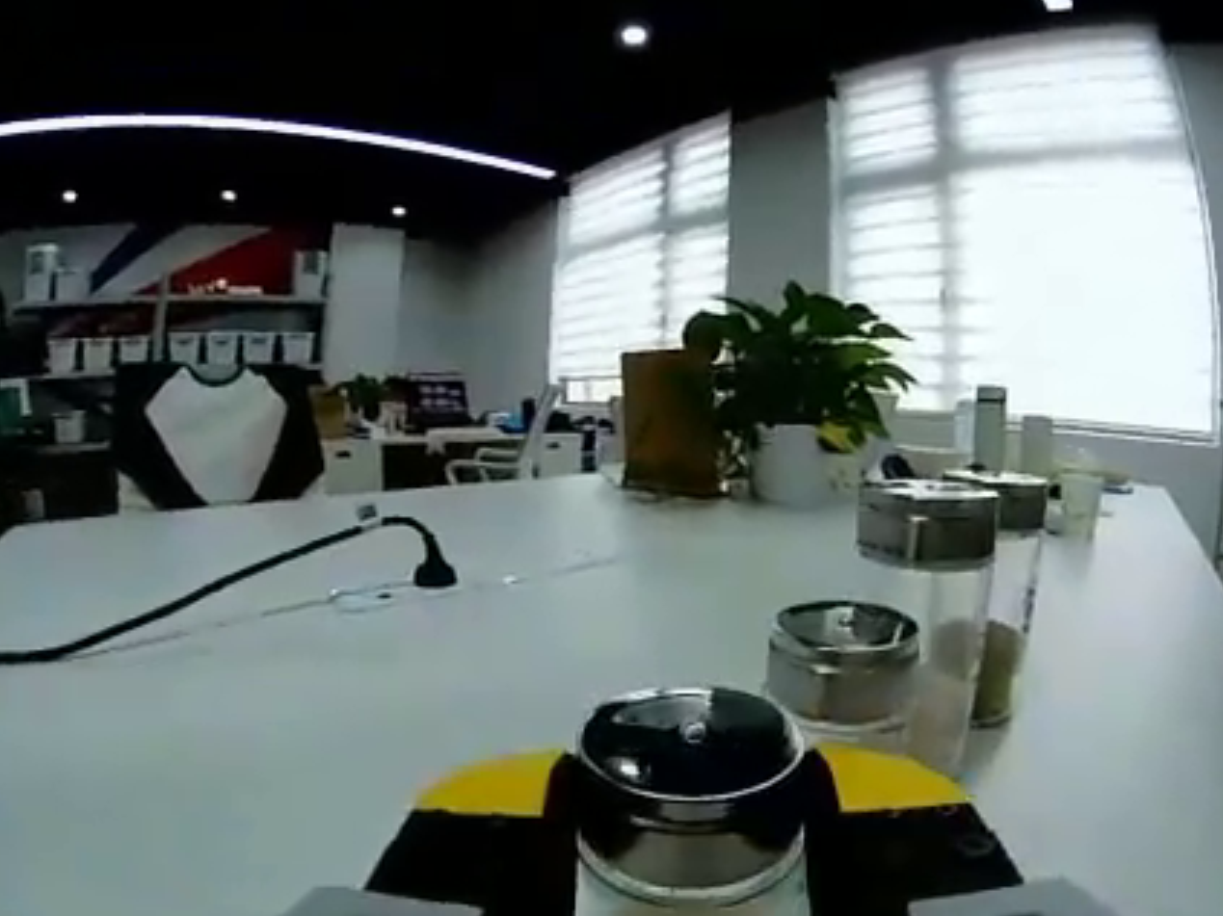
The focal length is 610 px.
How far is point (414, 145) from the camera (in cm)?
295.9
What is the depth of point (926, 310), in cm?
239.0
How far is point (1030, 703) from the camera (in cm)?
27.8
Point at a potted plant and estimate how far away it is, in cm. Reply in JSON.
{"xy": [802, 371], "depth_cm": 93.3}
